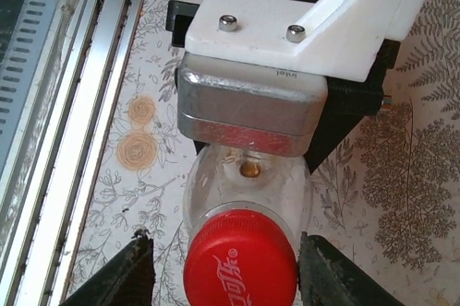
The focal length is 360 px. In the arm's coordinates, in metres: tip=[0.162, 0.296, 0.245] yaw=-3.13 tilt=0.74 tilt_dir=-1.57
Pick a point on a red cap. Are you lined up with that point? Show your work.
Red cap: pixel (240, 267)
Where the gripper would land if it went straight down: (225, 253)
Error right in the picture ≈ 0.004 m
Error up in the picture ≈ -0.003 m
Picture right, in the arm's axes = (cos(yaw), sin(yaw)) = (cos(-3.13), sin(-3.13)) = (-1.000, -0.012)
Picture up, in the arm's axes = (-sin(yaw), cos(yaw)) = (0.012, -1.000)
Move = error right × picture right + error up × picture up = 0.004 × (-1.000, -0.012) + (-0.003) × (0.012, -1.000) = (-0.004, 0.003) m
Target = tip + move = (0.162, 0.296) + (-0.004, 0.003) = (0.158, 0.299) m
Length of the move = √((-0.004)² + 0.003²) = 0.005 m
Lined up (within 0.02 m)? 0.005 < 0.02, so yes
